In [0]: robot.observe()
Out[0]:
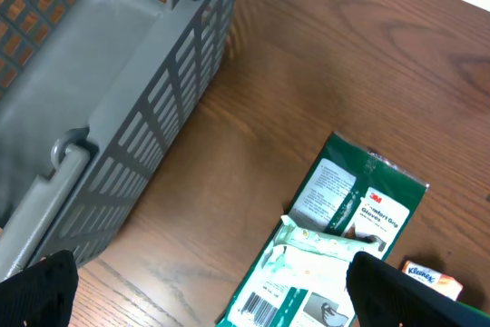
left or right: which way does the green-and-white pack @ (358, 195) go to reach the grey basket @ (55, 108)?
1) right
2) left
2) left
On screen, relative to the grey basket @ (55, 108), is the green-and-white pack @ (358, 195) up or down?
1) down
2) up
1) down
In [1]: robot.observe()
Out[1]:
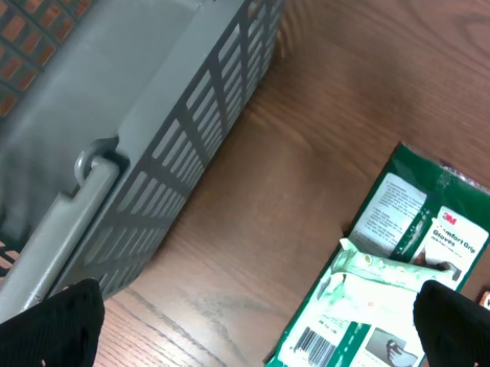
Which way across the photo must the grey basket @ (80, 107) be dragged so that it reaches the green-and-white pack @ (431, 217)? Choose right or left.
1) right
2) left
1) right
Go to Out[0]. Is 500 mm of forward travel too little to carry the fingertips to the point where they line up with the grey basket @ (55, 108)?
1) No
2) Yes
1) No
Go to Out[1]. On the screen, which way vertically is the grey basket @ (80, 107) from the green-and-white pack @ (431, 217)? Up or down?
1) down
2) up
2) up
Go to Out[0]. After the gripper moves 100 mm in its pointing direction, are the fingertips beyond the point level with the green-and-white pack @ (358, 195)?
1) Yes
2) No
2) No
